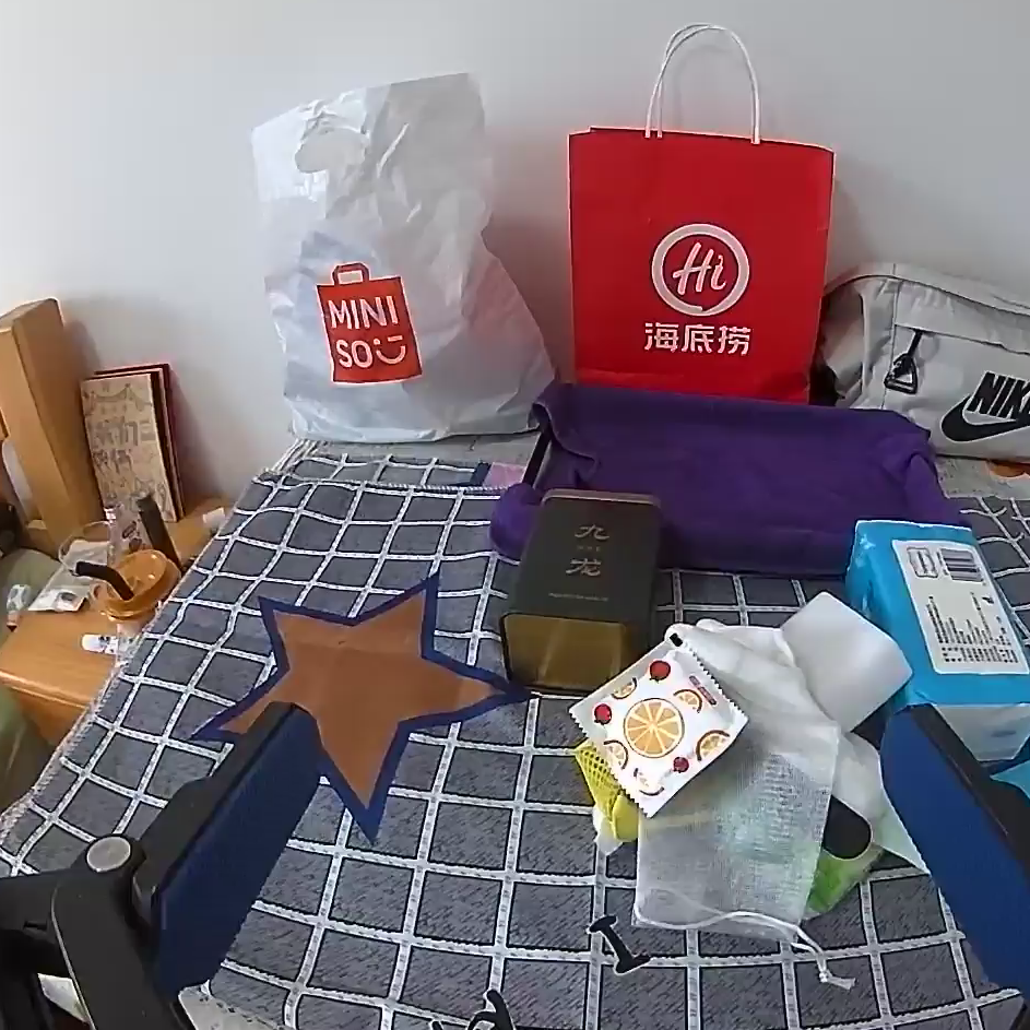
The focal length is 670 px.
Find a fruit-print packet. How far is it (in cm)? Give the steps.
Location: (659, 722)
Endpoints: (609, 764), (713, 679)
Span in pixels = sqrt((713 - 609)^2 + (764 - 679)^2) = 134 px
True span ≈ 6.1 cm
Depth = focal length * true span / span in pixels = 670 * 6.1 / 134 = 30.5 cm
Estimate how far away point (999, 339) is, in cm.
55.8
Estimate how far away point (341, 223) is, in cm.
45.8
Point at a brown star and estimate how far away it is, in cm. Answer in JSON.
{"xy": [374, 677], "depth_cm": 37.9}
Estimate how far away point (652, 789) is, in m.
0.274
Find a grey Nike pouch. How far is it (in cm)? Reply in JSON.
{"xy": [1005, 377], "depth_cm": 56.3}
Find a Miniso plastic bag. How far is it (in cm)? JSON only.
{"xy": [404, 328], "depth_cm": 50.8}
